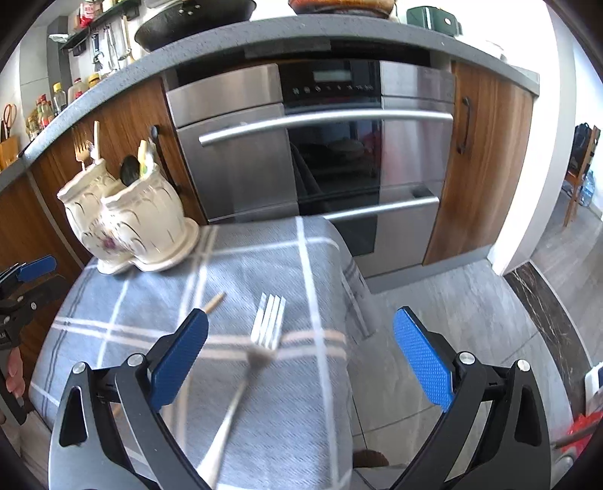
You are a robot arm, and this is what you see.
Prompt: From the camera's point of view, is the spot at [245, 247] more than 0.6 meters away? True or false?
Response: false

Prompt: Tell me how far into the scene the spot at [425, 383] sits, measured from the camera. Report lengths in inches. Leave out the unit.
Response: 2.7

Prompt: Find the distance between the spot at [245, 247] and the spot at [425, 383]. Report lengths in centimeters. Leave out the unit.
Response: 23.8

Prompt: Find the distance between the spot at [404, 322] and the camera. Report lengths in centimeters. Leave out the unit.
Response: 9.7

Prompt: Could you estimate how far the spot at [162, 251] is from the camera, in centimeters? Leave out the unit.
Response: 23.5

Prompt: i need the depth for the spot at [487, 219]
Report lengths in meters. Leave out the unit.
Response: 0.639

